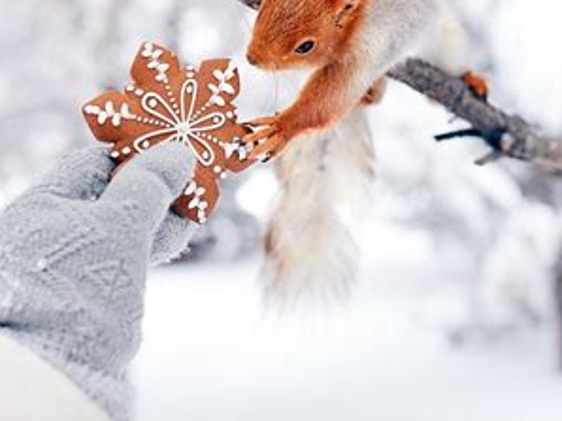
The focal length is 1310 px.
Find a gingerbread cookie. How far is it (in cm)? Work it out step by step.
Location: (176, 119)
Opposite edges: (131, 84), (240, 170)
Apparent size = sqrt((240 - 131)^2 + (170 - 84)^2) = 139 px
Physical size: about 8.6 cm
Distance from the camera = focal length * physical size / apparent size = 1310 * 8.6 / 139 = 81.1 cm
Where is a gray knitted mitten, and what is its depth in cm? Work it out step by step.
Location: (87, 265)
Opposite edges: (49, 359), (155, 148)
Apparent size = sqrt((155 - 49)^2 + (359 - 148)^2) = 236 px
Physical size: about 12.7 cm
Distance from the camera = focal length * physical size / apparent size = 1310 * 12.7 / 236 = 70.5 cm
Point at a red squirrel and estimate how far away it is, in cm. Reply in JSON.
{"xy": [336, 21], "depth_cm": 83.9}
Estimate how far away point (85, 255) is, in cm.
70.4
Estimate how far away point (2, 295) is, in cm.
70.4
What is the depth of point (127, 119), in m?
0.799
